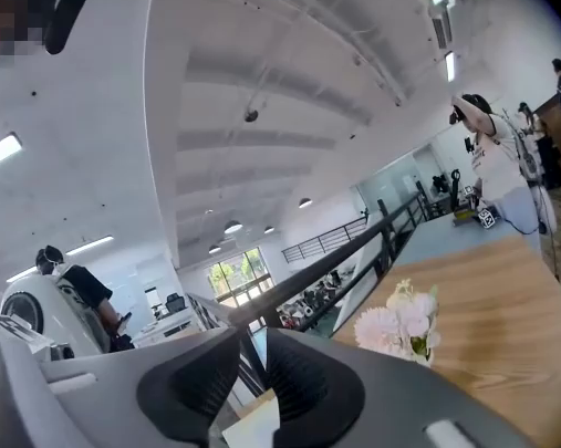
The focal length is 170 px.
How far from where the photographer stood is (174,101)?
0.77 metres

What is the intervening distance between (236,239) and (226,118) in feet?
18.98

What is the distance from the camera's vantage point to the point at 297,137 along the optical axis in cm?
462.4

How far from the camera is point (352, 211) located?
664.7 centimetres

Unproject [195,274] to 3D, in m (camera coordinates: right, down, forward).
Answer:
(-3.729, 2.218, 6.521)

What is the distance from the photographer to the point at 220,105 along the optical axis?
8.213ft

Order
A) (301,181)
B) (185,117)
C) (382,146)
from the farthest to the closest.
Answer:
1. (301,181)
2. (382,146)
3. (185,117)

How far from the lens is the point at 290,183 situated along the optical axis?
7183 millimetres

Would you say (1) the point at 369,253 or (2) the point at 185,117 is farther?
(1) the point at 369,253

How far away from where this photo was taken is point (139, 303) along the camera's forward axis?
10.564 feet

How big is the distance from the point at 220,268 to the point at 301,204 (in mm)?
4622

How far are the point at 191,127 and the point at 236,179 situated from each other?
242.2 cm

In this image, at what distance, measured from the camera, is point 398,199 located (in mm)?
6010

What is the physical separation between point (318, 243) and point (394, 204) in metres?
3.67

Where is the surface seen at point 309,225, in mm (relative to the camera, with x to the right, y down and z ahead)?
(1388, 46, 8116)

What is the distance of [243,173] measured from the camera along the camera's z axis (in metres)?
4.97

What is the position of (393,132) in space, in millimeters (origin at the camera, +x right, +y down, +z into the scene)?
(3609, -2930, 4659)

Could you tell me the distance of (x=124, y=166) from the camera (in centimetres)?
233.8

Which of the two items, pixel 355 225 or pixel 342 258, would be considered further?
pixel 355 225

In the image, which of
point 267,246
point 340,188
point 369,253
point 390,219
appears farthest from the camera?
point 267,246

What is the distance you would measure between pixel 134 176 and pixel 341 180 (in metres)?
6.55

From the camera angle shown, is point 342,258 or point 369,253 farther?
point 369,253

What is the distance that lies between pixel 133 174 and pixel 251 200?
4.56 meters
